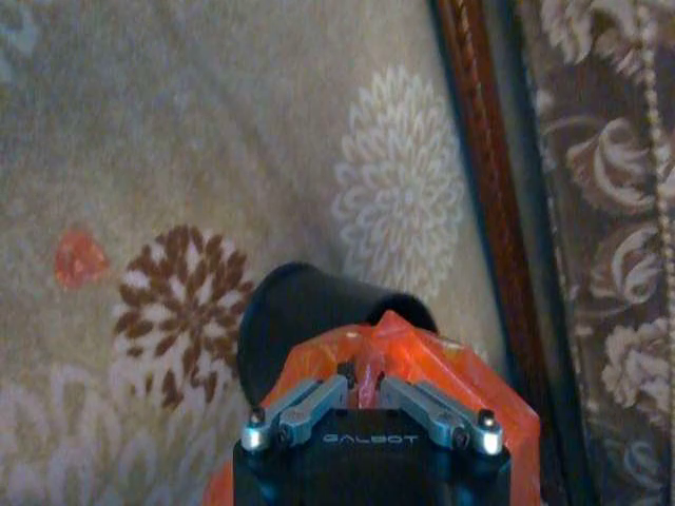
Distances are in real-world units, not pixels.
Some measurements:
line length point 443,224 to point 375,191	0.248 m.
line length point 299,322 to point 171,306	0.192 m.
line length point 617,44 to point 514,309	0.574 m.
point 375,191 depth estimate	0.750 m.
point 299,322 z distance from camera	0.494 m.
